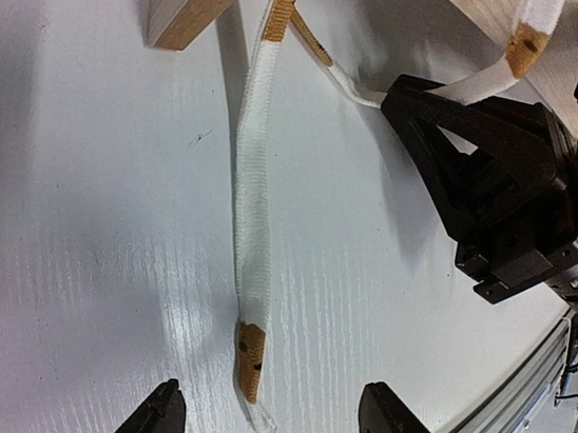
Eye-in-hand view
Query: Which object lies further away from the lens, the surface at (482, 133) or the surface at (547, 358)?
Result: the surface at (547, 358)
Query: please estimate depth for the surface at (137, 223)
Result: 12 cm
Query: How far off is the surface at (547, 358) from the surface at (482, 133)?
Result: 38 cm
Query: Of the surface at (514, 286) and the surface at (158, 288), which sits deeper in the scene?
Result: the surface at (514, 286)
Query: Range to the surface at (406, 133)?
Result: 16 cm
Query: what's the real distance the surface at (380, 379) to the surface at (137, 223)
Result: 15 cm
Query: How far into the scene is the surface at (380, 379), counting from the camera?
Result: 18 cm
